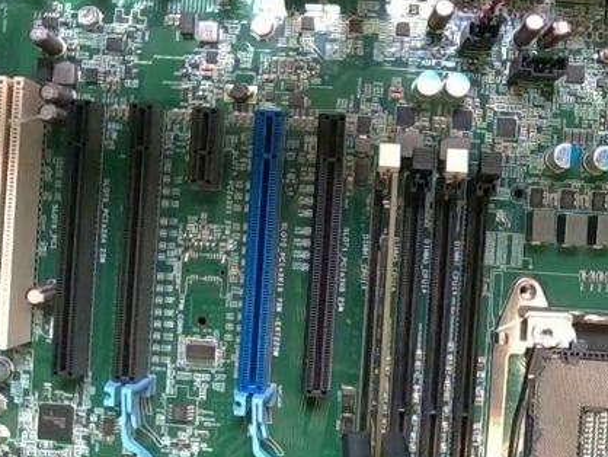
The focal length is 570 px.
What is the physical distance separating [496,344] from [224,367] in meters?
0.091

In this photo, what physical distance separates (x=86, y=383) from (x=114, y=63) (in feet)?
0.357

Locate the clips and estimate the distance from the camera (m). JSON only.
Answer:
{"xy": [390, 156], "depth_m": 0.172}

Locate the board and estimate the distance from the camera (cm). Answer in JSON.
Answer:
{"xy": [204, 303], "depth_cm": 19.4}

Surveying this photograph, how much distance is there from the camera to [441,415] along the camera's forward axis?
18.6 centimetres

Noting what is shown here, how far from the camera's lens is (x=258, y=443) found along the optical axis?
0.179 m

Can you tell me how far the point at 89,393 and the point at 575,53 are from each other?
200mm

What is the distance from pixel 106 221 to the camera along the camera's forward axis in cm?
19.6

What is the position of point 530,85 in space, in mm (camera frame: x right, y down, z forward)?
(76, -48, 188)

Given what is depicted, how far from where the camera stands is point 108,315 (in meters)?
0.195

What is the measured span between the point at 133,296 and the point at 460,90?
126mm

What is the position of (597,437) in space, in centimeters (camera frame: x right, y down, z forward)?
(9.7, 6.9, 18.3)

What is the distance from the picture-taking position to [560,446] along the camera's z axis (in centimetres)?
18.3

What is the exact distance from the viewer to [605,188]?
0.185 meters

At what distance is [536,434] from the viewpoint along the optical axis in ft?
0.604

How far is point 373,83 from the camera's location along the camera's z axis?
0.629 ft
